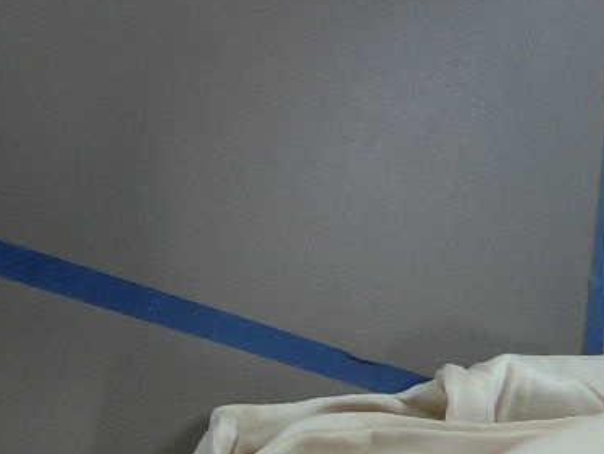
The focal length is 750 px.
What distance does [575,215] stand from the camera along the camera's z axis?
299 mm

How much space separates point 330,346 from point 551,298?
95 mm

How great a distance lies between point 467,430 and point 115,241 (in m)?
0.125

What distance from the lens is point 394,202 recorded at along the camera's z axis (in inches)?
10.60

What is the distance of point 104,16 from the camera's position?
0.798 feet

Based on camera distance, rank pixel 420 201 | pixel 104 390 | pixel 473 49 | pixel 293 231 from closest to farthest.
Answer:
1. pixel 104 390
2. pixel 293 231
3. pixel 420 201
4. pixel 473 49

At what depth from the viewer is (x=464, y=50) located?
0.968ft

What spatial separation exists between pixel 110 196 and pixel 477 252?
133 mm

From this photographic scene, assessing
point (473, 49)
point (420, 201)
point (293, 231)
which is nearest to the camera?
point (293, 231)

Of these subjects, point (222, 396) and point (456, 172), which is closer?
point (222, 396)

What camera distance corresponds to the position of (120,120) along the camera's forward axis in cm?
23.8

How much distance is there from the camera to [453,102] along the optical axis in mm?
288

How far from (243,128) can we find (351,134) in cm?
4.0

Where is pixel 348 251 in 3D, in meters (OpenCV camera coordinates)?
(0.016, 0.008, 0.259)

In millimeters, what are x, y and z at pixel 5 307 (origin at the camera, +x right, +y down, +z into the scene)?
(-83, 23, 216)

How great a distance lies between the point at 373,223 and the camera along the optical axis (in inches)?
10.41

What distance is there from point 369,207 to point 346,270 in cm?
2.5

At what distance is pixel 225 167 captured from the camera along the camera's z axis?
0.248m

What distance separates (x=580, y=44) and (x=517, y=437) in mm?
174

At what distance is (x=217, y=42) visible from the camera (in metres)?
0.256

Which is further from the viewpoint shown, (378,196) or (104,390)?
(378,196)

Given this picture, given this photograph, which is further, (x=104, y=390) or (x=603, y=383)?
(x=603, y=383)

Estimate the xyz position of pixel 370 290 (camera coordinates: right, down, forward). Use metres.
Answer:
(0.024, 0.022, 0.259)
